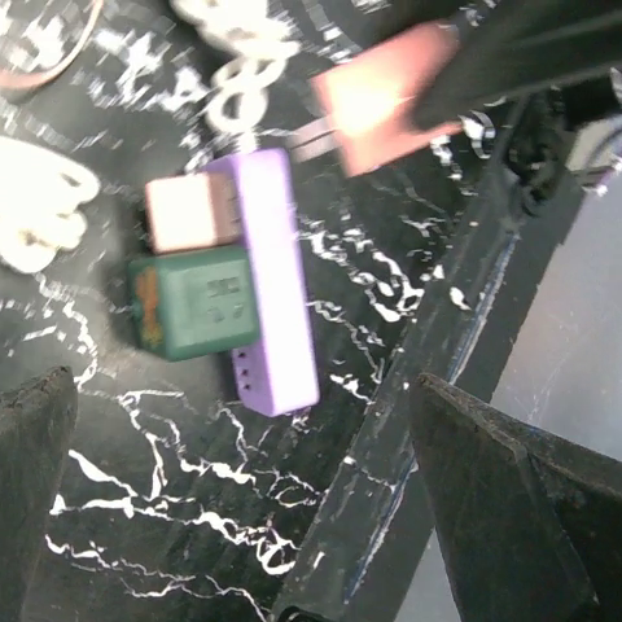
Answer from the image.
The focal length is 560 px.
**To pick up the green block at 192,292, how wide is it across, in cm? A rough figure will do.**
7

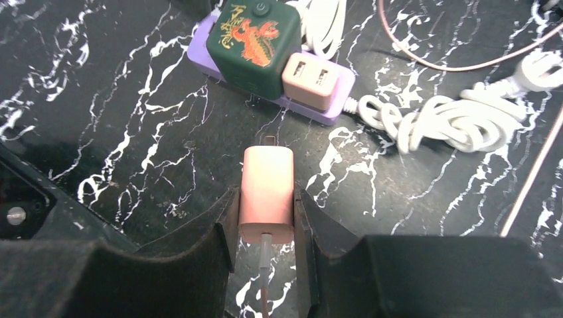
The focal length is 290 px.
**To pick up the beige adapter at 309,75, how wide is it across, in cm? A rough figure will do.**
4

